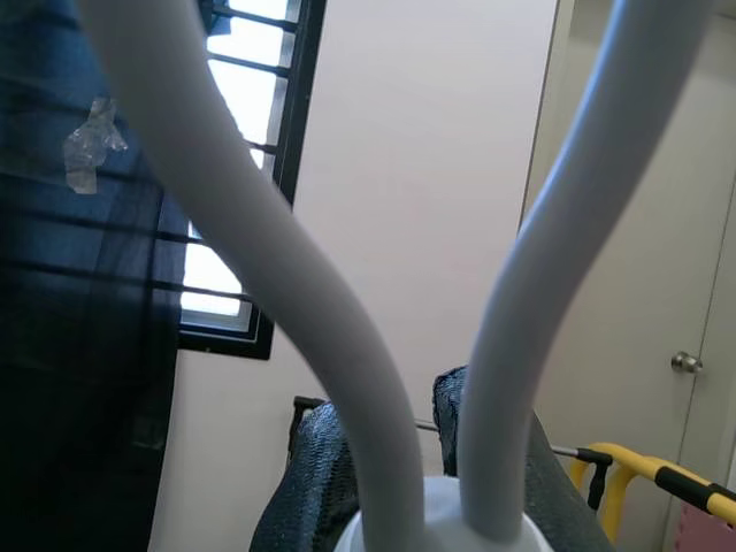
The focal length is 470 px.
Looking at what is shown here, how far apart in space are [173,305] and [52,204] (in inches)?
12.40

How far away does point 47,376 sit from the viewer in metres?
0.961

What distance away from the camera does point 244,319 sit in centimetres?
107.8

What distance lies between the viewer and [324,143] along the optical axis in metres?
1.018

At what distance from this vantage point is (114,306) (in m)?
0.972

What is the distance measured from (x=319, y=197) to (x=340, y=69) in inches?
11.20

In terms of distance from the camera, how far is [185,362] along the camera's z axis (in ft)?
3.336

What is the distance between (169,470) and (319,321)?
1.160 m

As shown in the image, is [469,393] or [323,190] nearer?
[469,393]

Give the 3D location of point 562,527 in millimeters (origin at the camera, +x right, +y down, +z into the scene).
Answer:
(28, 38, 68)

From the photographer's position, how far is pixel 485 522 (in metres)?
0.063

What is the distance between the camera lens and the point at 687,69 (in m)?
0.045

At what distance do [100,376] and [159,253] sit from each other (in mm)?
288

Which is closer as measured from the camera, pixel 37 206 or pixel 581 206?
pixel 581 206

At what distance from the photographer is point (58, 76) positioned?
3.006 ft

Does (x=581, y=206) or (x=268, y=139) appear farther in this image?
(x=268, y=139)

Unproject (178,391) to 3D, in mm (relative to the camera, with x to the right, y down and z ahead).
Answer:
(-425, 271, 1019)

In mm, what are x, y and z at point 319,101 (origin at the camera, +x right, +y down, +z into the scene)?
(-112, -368, 1012)

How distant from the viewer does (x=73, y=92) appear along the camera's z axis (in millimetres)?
925

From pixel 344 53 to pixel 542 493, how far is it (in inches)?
42.26

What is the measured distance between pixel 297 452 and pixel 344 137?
3.292ft
